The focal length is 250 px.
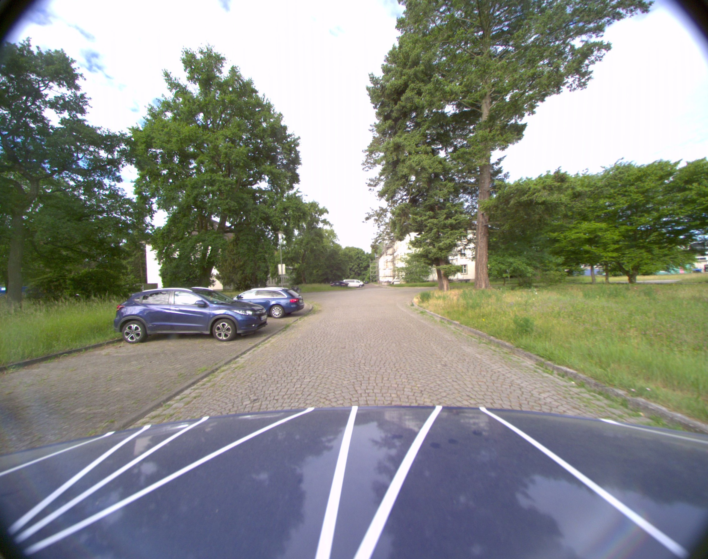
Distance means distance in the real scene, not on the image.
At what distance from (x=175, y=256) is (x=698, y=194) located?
159 ft

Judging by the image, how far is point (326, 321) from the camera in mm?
10617

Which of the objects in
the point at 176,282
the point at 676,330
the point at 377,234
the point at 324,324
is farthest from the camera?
the point at 176,282

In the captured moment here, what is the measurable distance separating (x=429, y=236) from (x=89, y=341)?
1789cm

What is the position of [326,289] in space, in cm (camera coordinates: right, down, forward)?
(-510, 119, 4373)

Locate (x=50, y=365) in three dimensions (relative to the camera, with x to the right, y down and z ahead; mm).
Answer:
(-7057, 1935, 5754)

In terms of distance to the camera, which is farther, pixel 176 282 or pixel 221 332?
pixel 176 282

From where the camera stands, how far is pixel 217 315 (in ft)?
23.4

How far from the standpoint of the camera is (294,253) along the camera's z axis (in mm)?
59336

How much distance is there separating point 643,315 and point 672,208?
20.0 m

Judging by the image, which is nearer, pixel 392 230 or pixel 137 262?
pixel 392 230

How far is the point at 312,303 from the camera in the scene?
20.9m

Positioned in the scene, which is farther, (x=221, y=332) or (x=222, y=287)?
(x=222, y=287)

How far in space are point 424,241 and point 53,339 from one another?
60.5 ft

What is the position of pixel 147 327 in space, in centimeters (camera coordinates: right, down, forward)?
(-591, 127, 706)

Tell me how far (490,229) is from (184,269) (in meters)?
27.6

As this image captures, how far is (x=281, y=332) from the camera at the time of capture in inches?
352

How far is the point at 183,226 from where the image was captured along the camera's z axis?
24.8m

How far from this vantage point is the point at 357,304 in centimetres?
1763

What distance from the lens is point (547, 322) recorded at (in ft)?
23.1

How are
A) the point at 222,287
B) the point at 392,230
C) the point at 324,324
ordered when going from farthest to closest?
the point at 222,287 > the point at 392,230 > the point at 324,324

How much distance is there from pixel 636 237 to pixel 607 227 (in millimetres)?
3728

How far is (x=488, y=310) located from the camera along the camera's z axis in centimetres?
979
